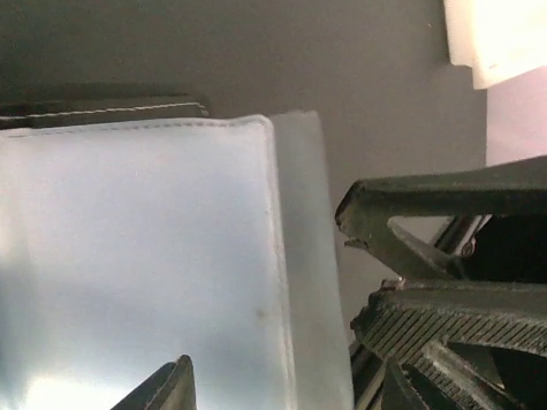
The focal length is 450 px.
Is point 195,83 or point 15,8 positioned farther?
point 195,83

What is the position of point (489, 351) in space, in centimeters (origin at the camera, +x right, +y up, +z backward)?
(6.1, -4.2, -12.4)

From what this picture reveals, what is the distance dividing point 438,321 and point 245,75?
0.363 ft

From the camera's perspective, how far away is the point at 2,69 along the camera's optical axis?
99 mm

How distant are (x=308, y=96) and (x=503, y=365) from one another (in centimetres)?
13.2

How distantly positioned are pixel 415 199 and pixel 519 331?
4.4 centimetres

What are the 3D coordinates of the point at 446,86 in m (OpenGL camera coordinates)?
(0.146, 0.099, -0.383)

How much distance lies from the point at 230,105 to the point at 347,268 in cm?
12.2

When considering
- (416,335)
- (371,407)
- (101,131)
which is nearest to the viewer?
(416,335)

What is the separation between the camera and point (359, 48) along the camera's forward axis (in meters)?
0.241

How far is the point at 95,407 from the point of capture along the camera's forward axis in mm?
111

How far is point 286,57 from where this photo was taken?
185 mm

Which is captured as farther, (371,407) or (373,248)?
(371,407)

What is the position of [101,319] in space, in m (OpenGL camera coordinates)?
(-0.041, -0.028, -0.109)

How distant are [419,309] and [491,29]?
0.316 m

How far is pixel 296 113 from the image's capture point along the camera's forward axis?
190mm

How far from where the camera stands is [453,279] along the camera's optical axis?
147 mm

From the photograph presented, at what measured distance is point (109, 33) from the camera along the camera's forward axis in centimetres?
12.0

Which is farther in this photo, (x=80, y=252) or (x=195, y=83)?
(x=195, y=83)

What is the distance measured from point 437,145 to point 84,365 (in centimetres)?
32.9

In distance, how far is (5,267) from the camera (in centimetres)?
9.6

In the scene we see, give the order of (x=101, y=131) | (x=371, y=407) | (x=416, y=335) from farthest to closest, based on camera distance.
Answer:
(x=371, y=407), (x=101, y=131), (x=416, y=335)

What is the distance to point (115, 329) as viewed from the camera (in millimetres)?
110
